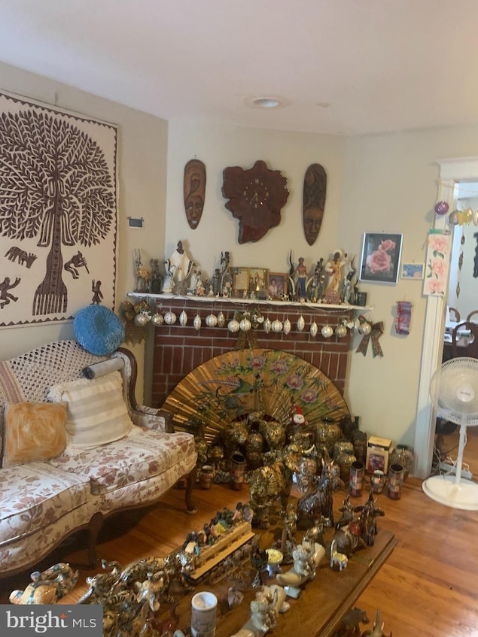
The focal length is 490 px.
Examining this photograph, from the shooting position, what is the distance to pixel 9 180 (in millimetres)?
2512

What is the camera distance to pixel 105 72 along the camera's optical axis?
2.49 m

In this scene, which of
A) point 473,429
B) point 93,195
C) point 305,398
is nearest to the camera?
point 93,195

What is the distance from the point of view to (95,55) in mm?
2260

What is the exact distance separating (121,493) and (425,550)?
159cm

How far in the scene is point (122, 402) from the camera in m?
2.79

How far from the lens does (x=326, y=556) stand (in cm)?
179

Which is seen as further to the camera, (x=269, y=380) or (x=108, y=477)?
(x=269, y=380)

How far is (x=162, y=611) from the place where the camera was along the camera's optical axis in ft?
4.83

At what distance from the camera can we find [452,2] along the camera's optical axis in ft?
5.36

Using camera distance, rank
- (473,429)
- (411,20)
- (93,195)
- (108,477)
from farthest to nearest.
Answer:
(473,429)
(93,195)
(108,477)
(411,20)

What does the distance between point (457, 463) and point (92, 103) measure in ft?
10.5

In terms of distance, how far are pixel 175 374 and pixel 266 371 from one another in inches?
24.8

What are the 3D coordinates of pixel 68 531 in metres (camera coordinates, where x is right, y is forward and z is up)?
(-0.73, 2.10, -0.91)

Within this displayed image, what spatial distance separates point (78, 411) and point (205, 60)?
71.8 inches

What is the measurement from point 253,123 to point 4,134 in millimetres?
1546

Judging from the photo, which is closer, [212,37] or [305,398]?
[212,37]

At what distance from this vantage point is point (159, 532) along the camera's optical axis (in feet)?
8.52

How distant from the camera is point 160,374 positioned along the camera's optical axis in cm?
337

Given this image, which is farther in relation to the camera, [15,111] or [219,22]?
[15,111]

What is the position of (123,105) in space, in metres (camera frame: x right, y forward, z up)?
(-0.71, 3.04, 1.32)

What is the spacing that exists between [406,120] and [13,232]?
236cm

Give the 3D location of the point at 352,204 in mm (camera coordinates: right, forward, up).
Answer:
(804, 3481, 804)
